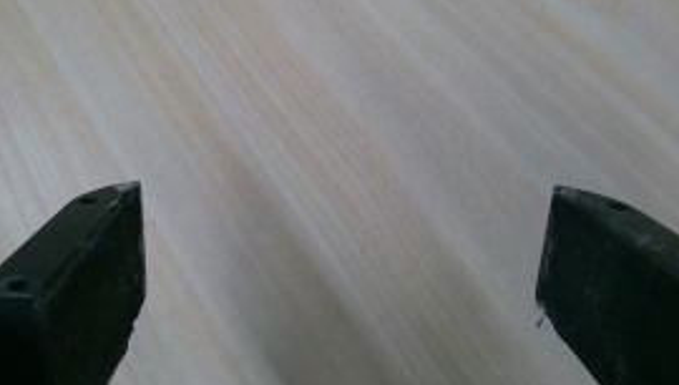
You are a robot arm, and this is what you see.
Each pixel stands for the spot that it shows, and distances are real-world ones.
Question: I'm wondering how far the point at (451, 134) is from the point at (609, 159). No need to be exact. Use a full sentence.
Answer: Measured in 3D, the distance from the point at (609, 159) to the point at (451, 134) is 4 cm.

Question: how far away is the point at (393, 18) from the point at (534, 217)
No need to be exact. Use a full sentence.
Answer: The vector from the point at (534, 217) to the point at (393, 18) has a length of 6 cm.

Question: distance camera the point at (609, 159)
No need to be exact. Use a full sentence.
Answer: Measured from the camera, the point at (609, 159) is 14 cm away.

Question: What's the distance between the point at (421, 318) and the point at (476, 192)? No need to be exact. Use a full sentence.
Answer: The point at (421, 318) and the point at (476, 192) sit about 3 cm from each other.

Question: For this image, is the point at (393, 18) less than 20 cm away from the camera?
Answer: yes

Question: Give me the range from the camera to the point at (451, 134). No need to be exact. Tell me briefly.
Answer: The depth of the point at (451, 134) is 14 cm.

